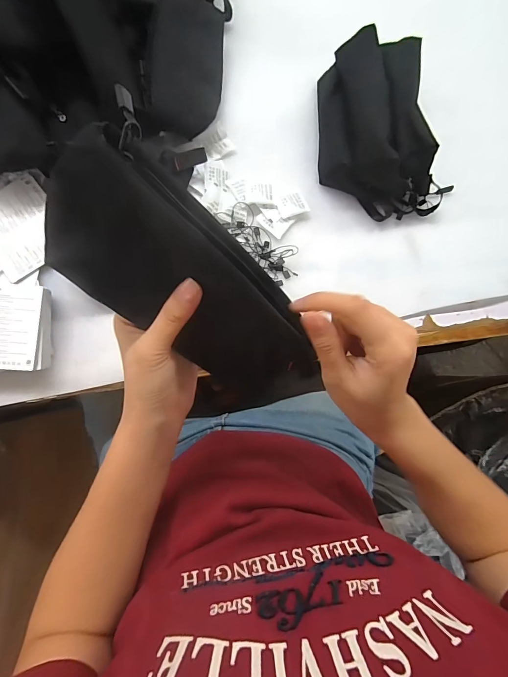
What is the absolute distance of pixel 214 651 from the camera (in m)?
0.186

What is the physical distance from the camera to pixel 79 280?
8.29 inches

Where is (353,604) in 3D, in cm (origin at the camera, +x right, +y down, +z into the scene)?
(6.1, 16.3, 21.1)

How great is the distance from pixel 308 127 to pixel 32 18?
1.038ft

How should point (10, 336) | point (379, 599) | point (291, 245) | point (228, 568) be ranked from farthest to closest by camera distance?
point (291, 245), point (10, 336), point (228, 568), point (379, 599)

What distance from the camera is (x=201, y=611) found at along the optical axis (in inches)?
8.24

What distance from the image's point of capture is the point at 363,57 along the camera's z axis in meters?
0.404

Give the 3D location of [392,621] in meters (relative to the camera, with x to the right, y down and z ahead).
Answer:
(0.081, 0.166, 0.202)

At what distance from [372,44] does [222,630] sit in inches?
22.49

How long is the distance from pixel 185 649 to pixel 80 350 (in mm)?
312

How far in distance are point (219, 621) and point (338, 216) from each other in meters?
0.435

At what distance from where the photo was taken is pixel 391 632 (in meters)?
0.197

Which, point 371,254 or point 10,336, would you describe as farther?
point 371,254

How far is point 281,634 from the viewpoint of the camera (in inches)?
7.69

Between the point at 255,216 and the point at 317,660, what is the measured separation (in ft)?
1.376

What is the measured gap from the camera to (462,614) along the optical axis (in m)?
0.207

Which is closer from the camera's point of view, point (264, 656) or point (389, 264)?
point (264, 656)

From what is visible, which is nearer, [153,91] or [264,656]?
[264,656]

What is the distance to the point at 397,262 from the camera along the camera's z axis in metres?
0.467

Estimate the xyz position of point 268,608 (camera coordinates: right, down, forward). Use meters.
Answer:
(0.009, 0.164, 0.209)

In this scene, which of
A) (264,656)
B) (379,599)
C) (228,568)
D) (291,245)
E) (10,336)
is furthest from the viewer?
(291,245)

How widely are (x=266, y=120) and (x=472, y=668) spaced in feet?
1.815

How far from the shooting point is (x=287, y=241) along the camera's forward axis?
1.449ft
